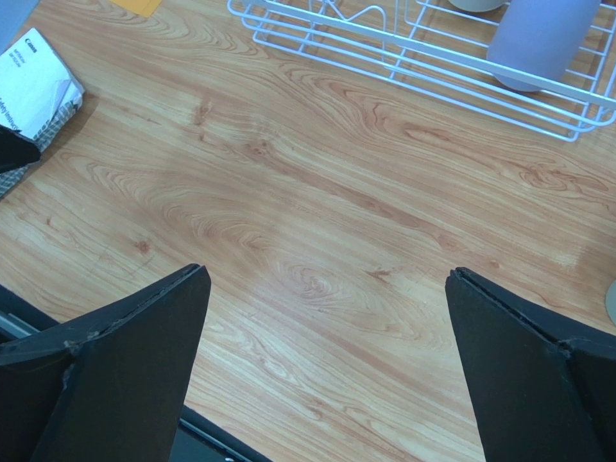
From fingertips to the lavender cup at pixel x=538, y=39, what's the distance? -> 32.7 cm
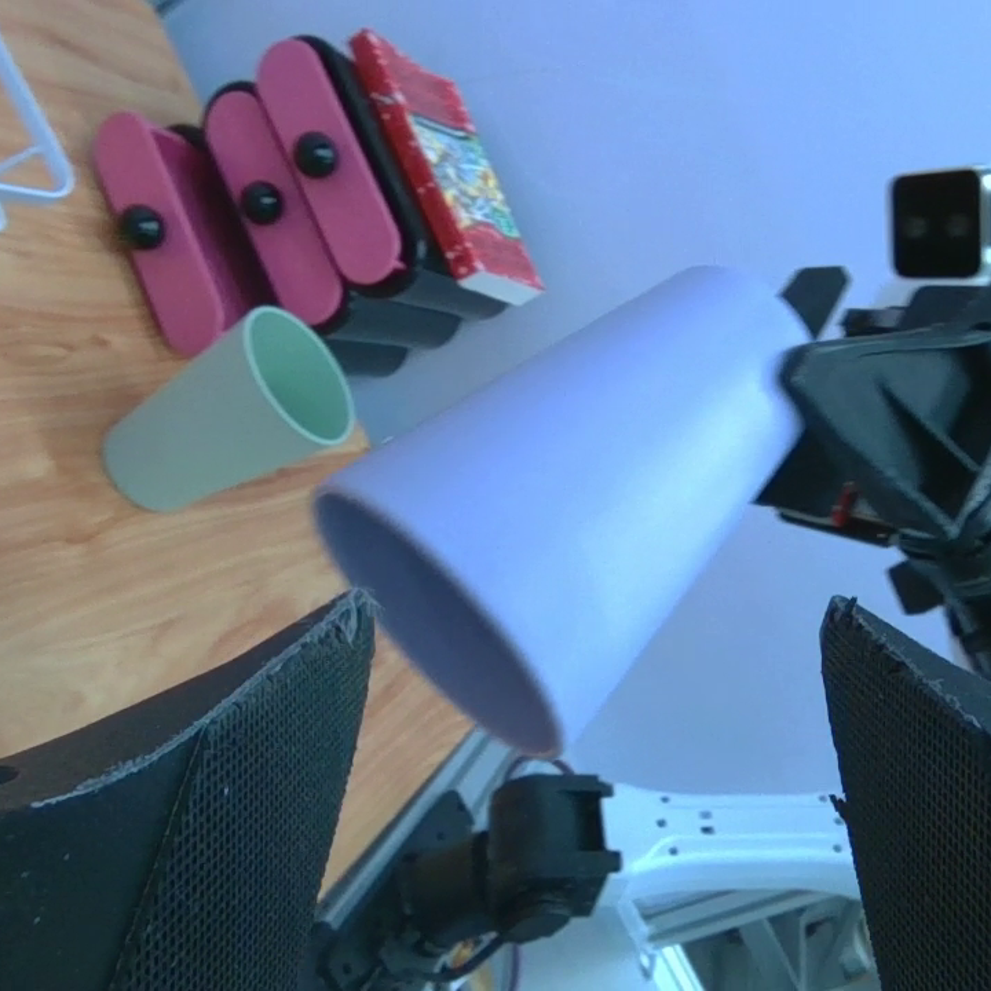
From fingertips to the green cup at pixel x=222, y=414, what's the distance? -> 39.9 cm
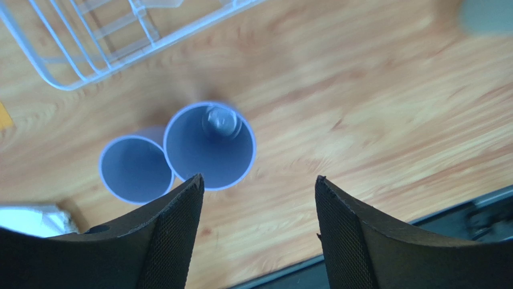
From fingertips to the lavender cups at pixel x=209, y=145, what's the distance? -> 22.1 cm
